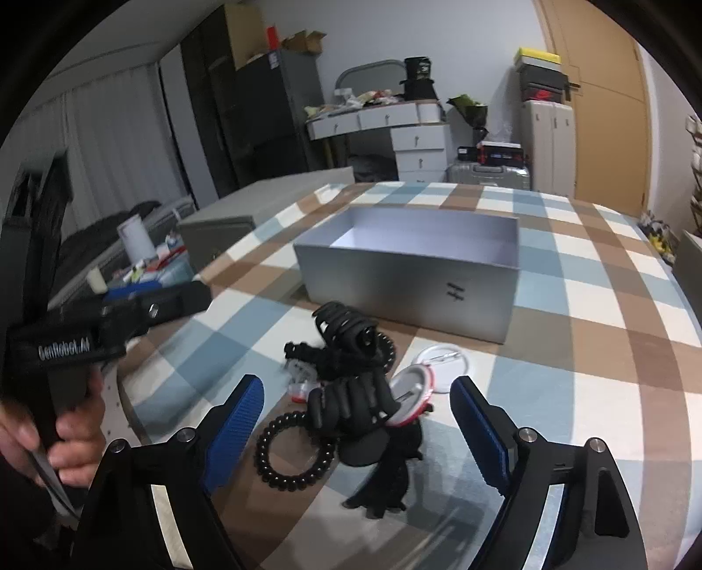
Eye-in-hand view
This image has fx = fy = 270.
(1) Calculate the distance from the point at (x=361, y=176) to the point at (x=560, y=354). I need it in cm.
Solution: 200.5 centimetres
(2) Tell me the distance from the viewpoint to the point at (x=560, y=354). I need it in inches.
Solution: 6.2 inches
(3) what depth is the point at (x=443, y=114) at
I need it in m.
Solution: 1.412 metres
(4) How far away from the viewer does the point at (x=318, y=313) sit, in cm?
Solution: 17.5 centimetres
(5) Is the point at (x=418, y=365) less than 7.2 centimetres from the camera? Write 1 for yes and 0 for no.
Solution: 0
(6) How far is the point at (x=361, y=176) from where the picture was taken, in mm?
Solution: 1886 millimetres
